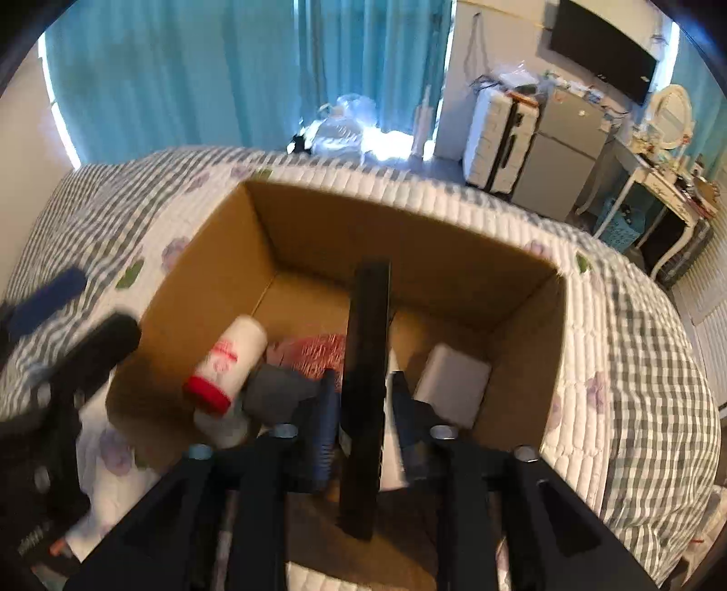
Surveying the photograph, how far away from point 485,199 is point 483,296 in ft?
0.622

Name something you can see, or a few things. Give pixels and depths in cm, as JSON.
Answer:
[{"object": "white block", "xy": [452, 386], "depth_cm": 18.8}, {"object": "grey block", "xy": [272, 393], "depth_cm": 16.6}]

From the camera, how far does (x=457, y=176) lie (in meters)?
1.597

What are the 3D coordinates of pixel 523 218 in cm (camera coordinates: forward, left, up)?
(29.4, -19.8, 10.7)

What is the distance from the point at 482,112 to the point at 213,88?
4.328 feet

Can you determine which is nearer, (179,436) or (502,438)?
(502,438)

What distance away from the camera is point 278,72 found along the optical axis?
3.823 ft

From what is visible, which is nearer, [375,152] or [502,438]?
[502,438]

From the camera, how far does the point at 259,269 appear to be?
230mm

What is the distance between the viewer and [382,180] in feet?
1.008

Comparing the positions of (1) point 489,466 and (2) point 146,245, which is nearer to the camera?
(1) point 489,466

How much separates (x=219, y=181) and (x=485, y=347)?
1.200 ft

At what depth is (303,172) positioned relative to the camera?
0.313 meters

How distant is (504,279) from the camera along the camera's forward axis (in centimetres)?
16.4

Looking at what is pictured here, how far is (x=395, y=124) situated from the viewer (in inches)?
65.73

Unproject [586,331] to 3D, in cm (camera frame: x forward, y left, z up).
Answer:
(22.0, -23.0, -2.7)

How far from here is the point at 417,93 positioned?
143.0 cm

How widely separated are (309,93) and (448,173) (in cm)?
112.1
